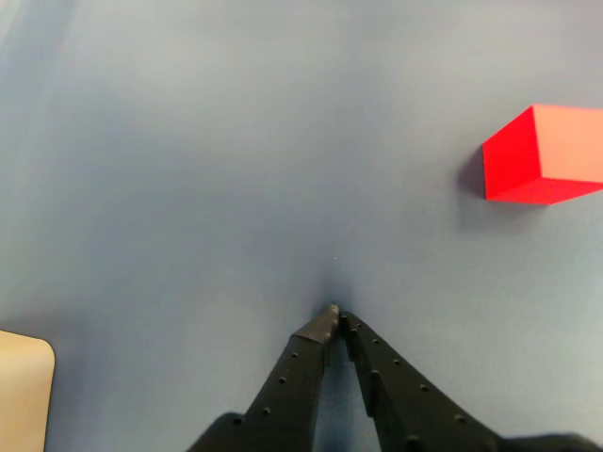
> How far from the camera would you say the red cube near (x=546, y=153) is?
It's about 103 millimetres away.
> How far from the camera would you say the surface at (x=154, y=408) is?
It's about 132 millimetres away.
> How far from the camera would you say the surface at (x=244, y=215) is?
It's about 144 millimetres away.
> How far from the camera would you say the surface at (x=207, y=278) is?
It's about 140 millimetres away.
> How far from the camera would you say the surface at (x=82, y=80) is?
It's about 173 millimetres away.
> How far from the camera would you say the surface at (x=257, y=56) is?
It's about 162 millimetres away.
> Please tell me the depth of the surface at (x=479, y=75) as seen from the camera.
Estimated at 144 millimetres.
> The surface at (x=321, y=117) is how far from the camera?
150 millimetres from the camera.
